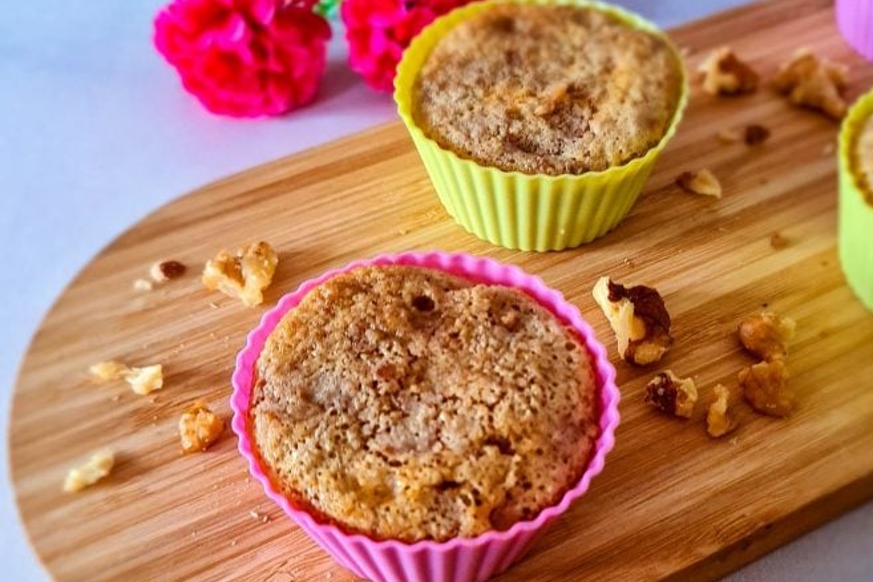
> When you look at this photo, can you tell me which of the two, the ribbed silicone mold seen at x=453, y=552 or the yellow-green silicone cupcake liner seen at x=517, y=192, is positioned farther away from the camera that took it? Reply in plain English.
My answer is the yellow-green silicone cupcake liner.
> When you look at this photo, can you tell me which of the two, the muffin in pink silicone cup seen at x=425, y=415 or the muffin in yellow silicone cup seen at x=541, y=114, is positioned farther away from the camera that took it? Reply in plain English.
My answer is the muffin in yellow silicone cup.
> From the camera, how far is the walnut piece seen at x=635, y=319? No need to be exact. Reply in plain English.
It's about 35cm away.
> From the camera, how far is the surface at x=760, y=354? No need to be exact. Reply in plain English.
It's about 35cm away.
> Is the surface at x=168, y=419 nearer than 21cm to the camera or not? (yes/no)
no
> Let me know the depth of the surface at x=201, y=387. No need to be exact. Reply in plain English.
35cm from the camera.
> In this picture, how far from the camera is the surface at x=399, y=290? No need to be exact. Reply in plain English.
The camera is 33cm from the surface at x=399, y=290.
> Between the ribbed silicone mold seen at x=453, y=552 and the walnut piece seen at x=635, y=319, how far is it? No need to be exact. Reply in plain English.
About 8cm.
